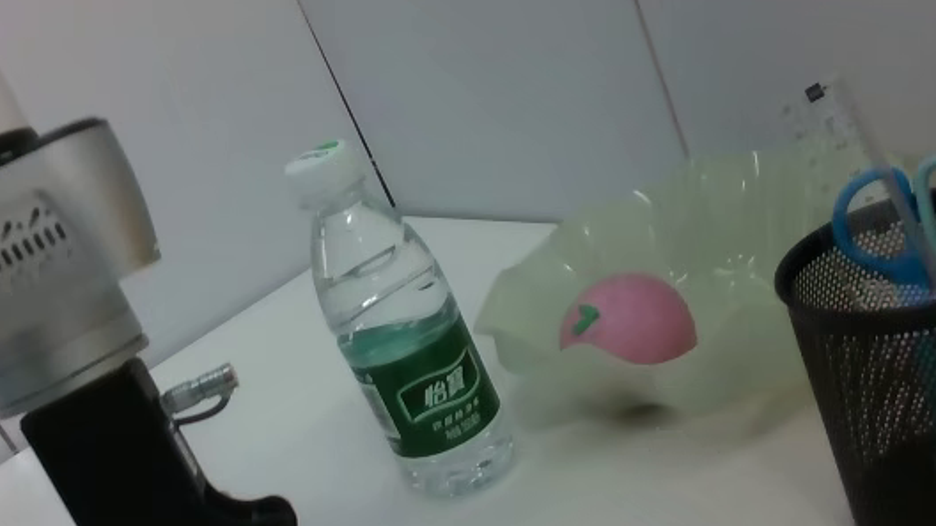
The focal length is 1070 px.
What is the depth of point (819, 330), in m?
0.332
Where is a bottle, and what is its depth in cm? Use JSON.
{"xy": [392, 314], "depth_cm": 48.9}
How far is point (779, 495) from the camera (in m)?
0.430
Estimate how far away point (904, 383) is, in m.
0.325
